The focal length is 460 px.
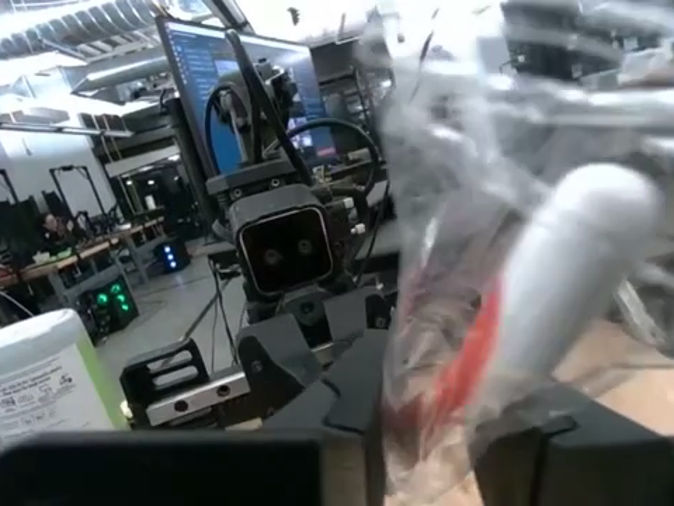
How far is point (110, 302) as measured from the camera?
4430 mm

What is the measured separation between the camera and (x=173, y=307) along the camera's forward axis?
444.4 centimetres

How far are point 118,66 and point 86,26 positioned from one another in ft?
2.40

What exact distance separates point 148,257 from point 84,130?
1483 millimetres

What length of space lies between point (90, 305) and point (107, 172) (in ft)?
5.26

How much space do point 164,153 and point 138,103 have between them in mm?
595

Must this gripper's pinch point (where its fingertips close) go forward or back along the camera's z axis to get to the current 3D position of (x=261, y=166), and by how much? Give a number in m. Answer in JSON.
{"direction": "forward", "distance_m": 0.195}

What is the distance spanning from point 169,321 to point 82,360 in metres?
3.78

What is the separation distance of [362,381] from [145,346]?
4011 mm

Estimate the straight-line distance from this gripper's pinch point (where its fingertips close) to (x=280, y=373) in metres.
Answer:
0.11

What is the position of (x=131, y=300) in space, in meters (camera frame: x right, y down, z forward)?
(-1.980, 0.458, 4.587)

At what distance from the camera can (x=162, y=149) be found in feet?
17.36

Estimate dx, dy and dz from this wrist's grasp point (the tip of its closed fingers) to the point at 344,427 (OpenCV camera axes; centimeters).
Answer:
(-1.9, 0.2, -4.9)

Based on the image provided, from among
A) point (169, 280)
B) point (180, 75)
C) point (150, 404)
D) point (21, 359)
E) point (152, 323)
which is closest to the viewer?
point (150, 404)

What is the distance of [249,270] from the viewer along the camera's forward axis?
0.24 m

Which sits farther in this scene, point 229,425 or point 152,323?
point 152,323

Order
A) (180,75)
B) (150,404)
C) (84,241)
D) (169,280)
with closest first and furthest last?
(150,404) < (180,75) < (84,241) < (169,280)

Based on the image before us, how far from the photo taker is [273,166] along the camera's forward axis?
30.4 centimetres

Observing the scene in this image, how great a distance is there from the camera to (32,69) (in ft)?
15.71

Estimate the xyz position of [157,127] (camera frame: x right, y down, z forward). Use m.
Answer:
(-1.989, -1.406, 5.293)

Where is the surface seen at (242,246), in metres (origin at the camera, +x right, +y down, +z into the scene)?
(-0.048, -0.003, 0.239)

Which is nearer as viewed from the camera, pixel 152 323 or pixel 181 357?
pixel 181 357

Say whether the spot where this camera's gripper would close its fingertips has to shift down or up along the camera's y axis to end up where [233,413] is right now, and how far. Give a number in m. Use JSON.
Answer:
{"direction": "down", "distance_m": 0.064}

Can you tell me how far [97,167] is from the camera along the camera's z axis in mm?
5108

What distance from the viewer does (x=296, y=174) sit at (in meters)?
0.31

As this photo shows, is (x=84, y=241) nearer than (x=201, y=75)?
No

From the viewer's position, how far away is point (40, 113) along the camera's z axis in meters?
4.87
